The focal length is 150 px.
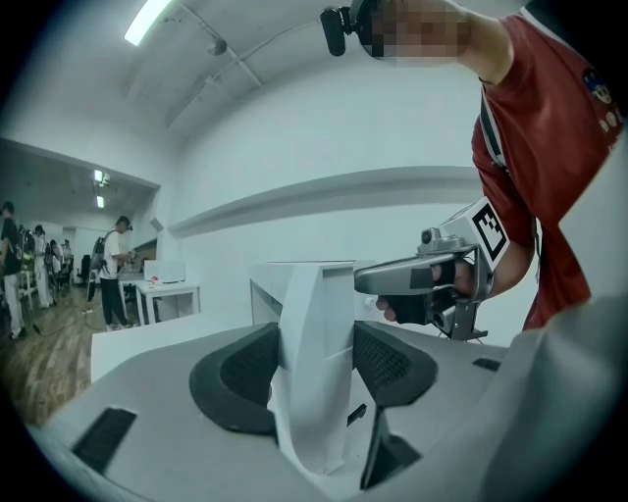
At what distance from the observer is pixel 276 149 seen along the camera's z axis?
924 mm

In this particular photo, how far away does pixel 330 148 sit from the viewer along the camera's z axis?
2.576ft

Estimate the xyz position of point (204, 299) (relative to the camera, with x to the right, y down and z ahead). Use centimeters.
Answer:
(-119.2, 52.7, 133.3)

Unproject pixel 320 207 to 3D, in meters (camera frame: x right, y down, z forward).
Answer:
(0.030, -0.286, 0.955)

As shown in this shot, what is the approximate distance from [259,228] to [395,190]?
995mm

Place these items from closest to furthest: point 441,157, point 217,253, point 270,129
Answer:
point 441,157, point 270,129, point 217,253

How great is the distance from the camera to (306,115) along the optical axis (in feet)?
2.847

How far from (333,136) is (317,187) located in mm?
342

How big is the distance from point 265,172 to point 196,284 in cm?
141.6

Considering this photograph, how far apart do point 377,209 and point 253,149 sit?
105.1 centimetres

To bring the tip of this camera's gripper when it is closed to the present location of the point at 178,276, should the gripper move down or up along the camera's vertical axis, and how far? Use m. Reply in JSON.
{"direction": "down", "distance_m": 0.262}

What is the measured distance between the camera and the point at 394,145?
2.158ft

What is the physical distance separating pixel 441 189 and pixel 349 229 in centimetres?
63.1

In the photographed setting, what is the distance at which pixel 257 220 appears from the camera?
3.685 feet

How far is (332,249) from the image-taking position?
0.915 metres

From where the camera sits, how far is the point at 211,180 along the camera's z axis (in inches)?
46.08

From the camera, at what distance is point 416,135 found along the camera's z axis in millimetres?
617

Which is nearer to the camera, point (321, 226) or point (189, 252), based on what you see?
point (321, 226)

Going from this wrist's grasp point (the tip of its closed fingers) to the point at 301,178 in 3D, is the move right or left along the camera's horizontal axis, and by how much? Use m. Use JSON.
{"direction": "left", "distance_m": 0.091}

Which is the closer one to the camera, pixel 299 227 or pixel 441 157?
pixel 441 157

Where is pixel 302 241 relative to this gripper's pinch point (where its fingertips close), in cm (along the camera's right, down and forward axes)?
(-9.5, -11.3, 87.4)

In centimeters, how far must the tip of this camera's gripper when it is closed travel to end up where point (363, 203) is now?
87.6

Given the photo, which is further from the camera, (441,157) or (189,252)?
(189,252)

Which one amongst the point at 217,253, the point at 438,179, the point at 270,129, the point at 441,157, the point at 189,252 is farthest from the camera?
the point at 189,252

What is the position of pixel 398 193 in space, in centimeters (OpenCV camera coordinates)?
(50.1, -34.4, 79.5)

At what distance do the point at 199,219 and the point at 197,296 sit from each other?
0.837 meters

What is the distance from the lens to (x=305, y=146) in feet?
2.768
